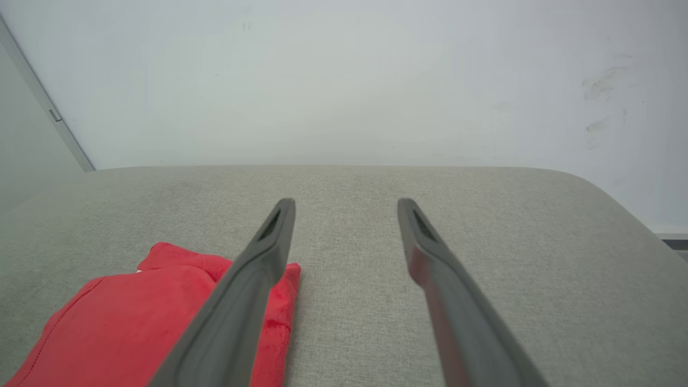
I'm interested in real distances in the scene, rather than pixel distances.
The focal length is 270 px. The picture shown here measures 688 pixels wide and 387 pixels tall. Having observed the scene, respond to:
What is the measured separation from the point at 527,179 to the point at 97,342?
0.57m

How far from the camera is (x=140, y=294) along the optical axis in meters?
0.25

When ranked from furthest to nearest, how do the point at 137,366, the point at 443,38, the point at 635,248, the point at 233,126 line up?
1. the point at 233,126
2. the point at 443,38
3. the point at 635,248
4. the point at 137,366

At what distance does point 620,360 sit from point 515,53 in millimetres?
522

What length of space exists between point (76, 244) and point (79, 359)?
0.768 ft

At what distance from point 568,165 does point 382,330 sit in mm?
651

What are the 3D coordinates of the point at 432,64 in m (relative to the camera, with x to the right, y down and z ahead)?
(0.184, -0.260, 0.539)

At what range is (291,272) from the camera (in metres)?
0.28

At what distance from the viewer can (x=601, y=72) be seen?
0.50 metres

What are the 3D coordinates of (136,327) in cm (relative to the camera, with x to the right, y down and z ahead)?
(-17.7, 11.7, 21.9)

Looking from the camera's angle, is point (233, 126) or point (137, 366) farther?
point (233, 126)

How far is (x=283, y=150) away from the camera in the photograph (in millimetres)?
701

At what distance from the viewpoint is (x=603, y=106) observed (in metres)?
0.53

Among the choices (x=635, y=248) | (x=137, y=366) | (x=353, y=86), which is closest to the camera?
(x=137, y=366)

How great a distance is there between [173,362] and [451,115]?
638mm

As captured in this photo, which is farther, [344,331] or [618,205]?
[618,205]

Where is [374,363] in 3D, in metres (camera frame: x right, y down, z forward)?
(0.026, 0.141, 0.213)

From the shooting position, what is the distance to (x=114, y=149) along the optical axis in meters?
0.80

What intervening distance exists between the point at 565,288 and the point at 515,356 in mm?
279

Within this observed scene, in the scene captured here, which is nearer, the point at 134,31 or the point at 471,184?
the point at 471,184

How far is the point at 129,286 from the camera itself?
26.0 centimetres

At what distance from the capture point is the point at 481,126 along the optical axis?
0.59 metres

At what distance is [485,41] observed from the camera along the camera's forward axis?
503 millimetres
